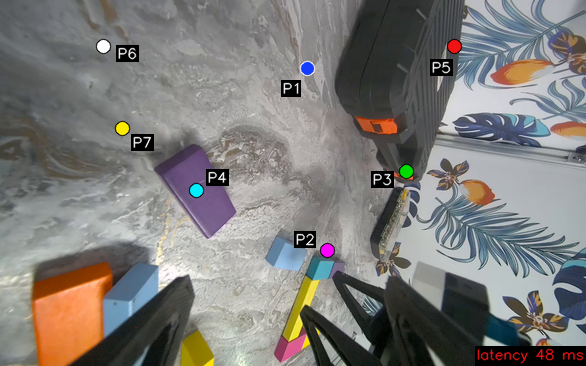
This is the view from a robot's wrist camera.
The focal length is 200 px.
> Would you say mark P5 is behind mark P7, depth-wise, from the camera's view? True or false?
true
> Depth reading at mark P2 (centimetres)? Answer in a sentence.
It's 36.4 cm away.
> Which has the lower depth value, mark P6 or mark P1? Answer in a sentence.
Mark P6 is closer.
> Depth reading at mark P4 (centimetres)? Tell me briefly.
Somewhere near 13.7 cm.
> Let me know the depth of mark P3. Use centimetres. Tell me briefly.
Estimated at 40.2 cm.
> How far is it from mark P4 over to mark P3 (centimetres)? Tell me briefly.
Straight line: 39.4 cm.
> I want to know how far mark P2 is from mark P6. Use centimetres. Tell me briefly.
Around 36.1 cm, point to point.
